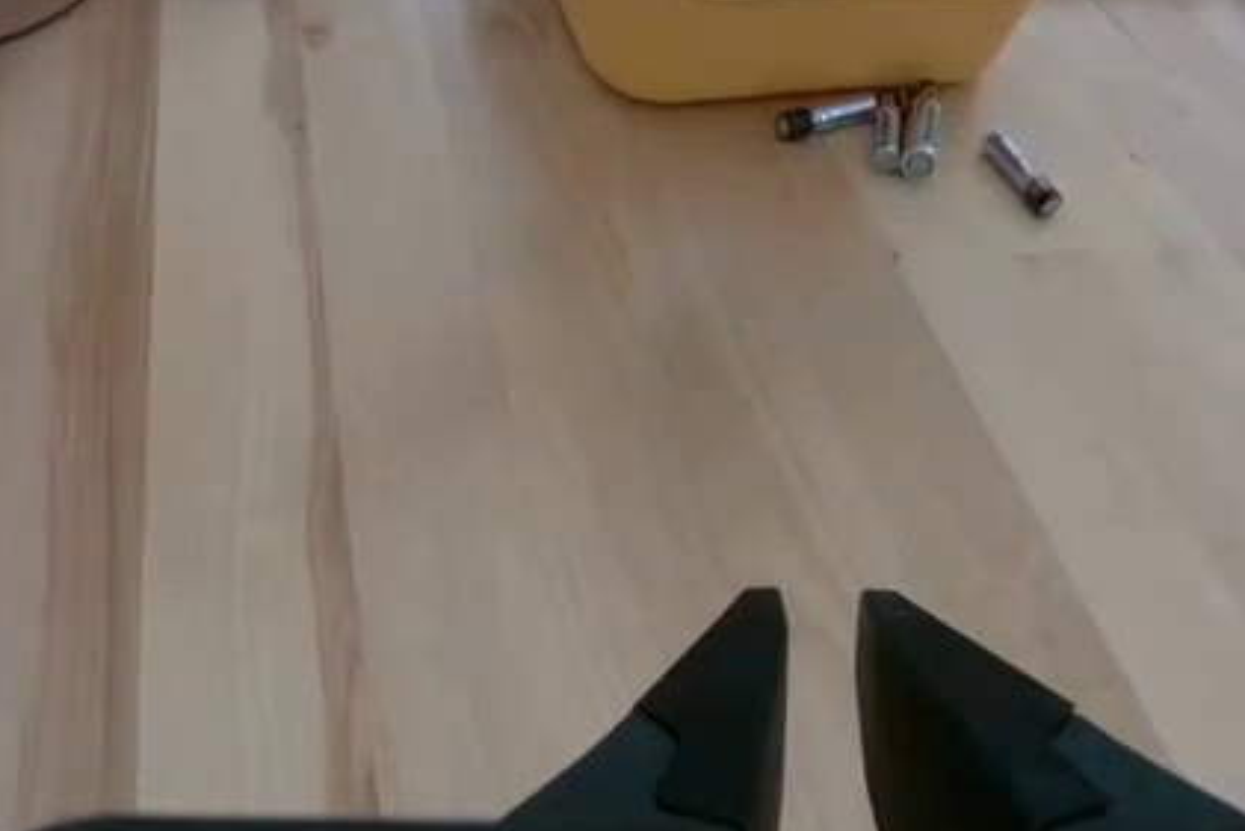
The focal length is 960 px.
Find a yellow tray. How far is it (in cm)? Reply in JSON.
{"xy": [690, 34], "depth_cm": 32.0}
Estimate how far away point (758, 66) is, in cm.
33.8
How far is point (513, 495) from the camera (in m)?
0.24
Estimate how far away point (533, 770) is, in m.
0.20
